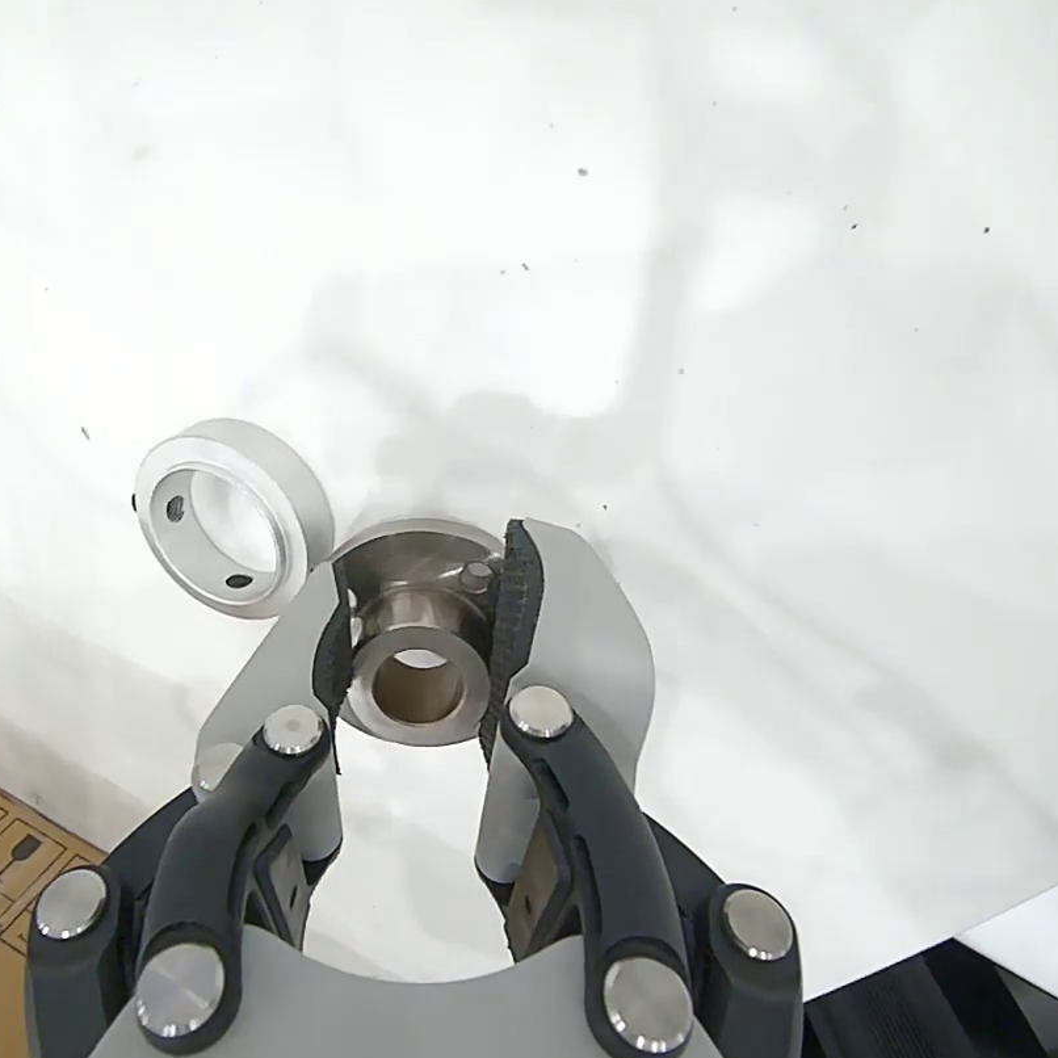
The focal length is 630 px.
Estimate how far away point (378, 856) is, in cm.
21.5
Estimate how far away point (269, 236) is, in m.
0.120
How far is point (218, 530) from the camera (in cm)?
16.1
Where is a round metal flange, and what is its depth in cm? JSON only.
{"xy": [418, 576], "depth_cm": 11.7}
